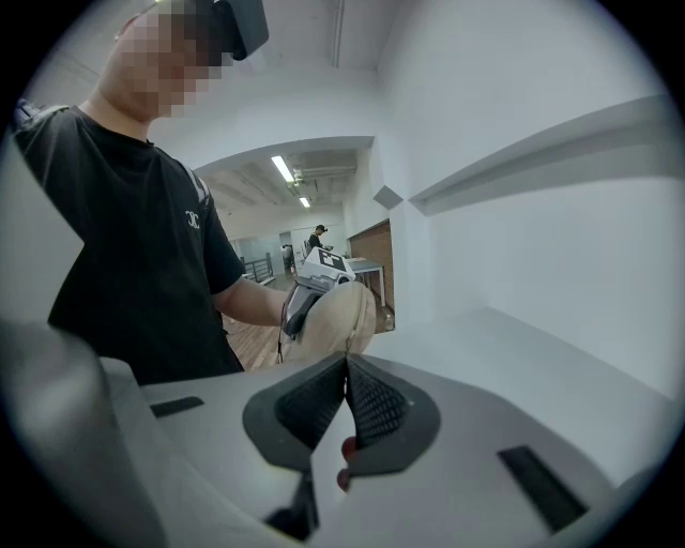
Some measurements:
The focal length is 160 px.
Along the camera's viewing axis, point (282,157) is 2249 mm out.
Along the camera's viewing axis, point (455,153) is 620 mm out.
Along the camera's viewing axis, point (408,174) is 1128 mm out.
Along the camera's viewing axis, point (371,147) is 1316 mm out.
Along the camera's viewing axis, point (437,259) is 1204 mm out.
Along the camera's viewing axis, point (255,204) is 4561 mm out.
